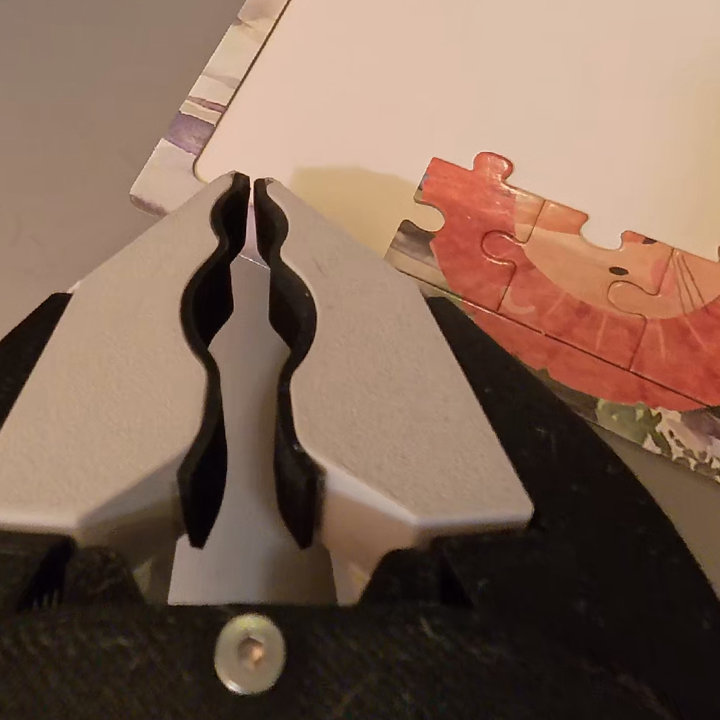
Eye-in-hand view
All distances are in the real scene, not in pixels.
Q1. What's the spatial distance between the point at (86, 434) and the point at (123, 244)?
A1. approximately 0.105 m

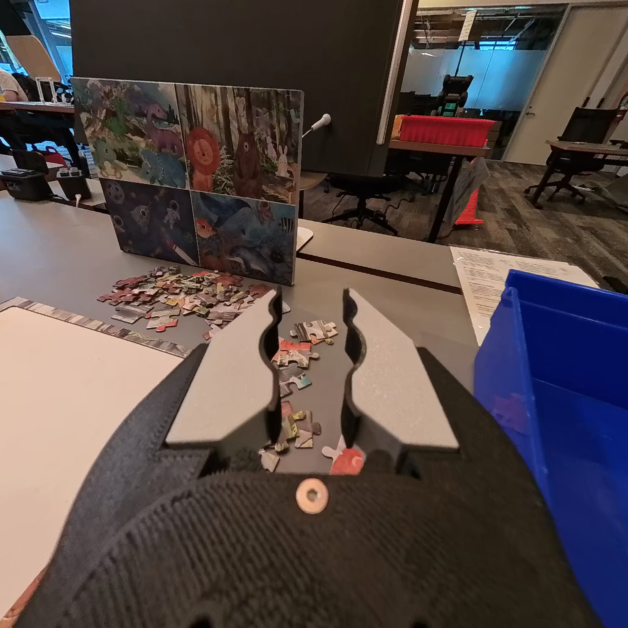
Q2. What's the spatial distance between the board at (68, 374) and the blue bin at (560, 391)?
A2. approximately 0.470 m

